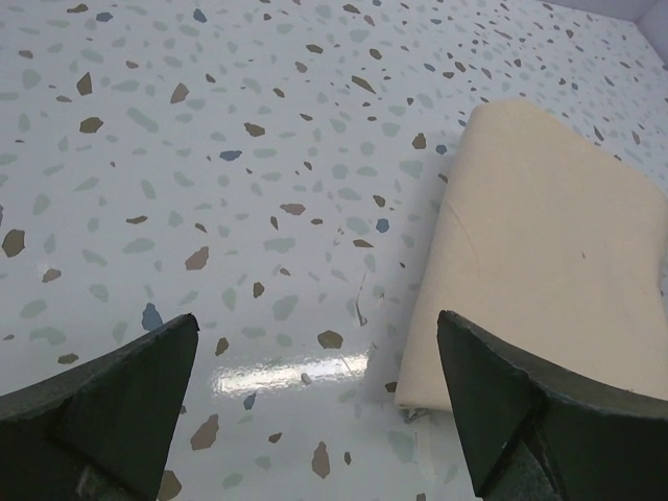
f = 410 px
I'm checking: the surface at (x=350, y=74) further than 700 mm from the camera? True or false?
False
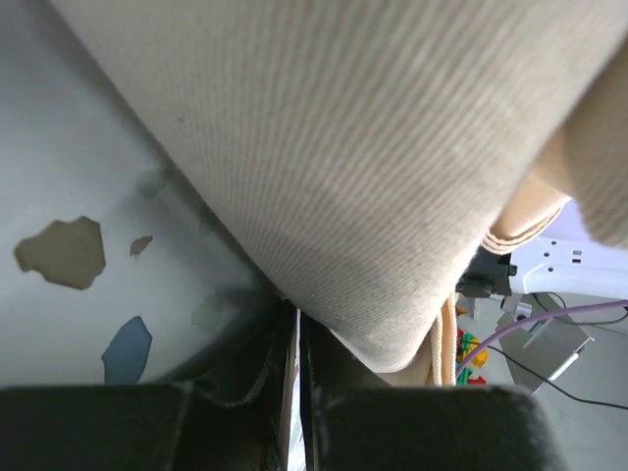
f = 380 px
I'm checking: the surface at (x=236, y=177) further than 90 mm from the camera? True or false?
False
